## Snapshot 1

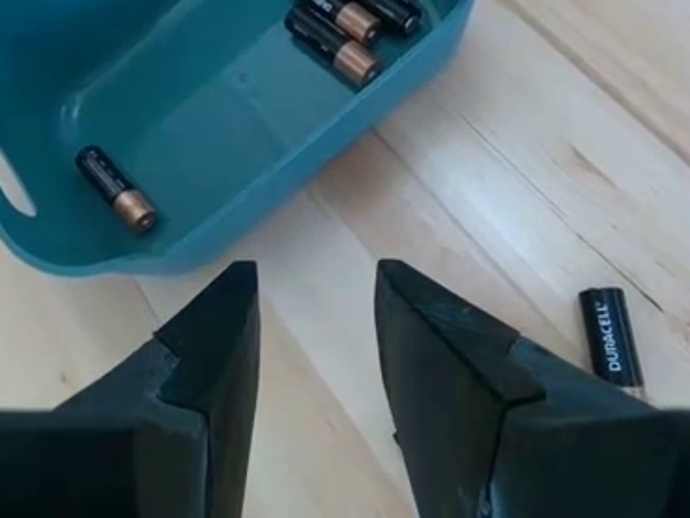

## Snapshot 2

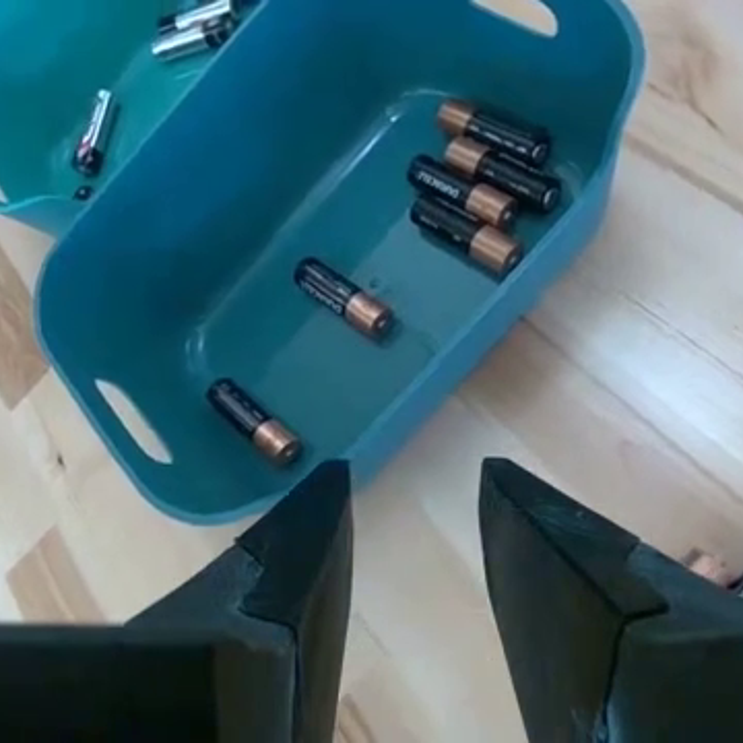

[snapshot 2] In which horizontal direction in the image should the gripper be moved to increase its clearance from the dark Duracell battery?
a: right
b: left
a

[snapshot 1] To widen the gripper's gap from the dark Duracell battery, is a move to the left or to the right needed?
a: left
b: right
b

